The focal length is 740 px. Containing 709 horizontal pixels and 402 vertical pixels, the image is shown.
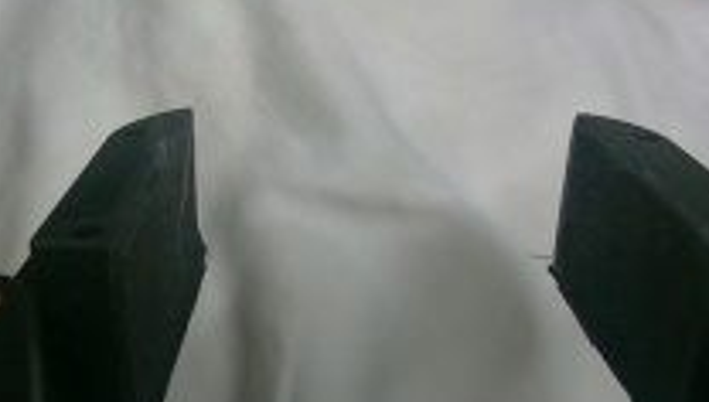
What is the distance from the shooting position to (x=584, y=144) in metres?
0.098

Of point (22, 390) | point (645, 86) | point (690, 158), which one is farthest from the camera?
point (645, 86)

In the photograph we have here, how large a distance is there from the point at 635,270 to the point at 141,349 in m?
0.056

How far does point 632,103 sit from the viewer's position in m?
0.243

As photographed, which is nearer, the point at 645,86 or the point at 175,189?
the point at 175,189

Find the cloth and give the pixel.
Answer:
(393,80)

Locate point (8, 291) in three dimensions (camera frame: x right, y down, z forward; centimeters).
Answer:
(-3.2, 0.8, 6.8)

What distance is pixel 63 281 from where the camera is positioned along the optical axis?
0.070 metres

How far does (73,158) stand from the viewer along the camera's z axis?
194 millimetres

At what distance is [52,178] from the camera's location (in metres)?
0.191

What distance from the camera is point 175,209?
94 millimetres

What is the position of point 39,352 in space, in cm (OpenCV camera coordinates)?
(-2.7, 1.3, 6.2)

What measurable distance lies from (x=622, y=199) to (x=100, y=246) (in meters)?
0.059

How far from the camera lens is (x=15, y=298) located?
6.7 cm

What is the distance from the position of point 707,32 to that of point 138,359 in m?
0.274

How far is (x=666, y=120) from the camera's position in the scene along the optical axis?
24.5 cm

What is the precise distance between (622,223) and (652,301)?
0.010 metres
